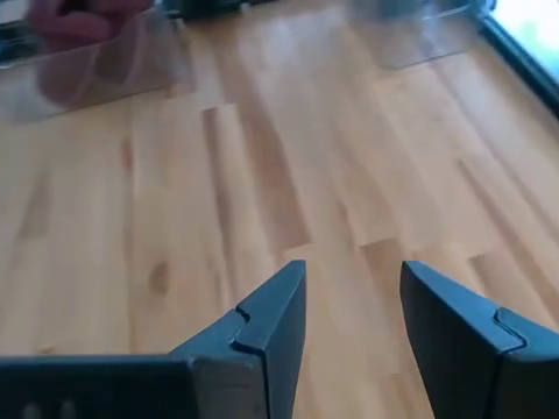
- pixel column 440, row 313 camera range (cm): 7.5
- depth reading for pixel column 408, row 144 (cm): 42.4
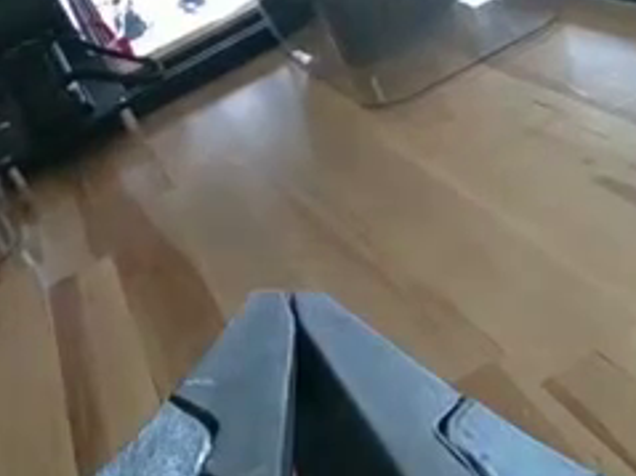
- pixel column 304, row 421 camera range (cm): 9.0
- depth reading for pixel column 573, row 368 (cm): 32.5
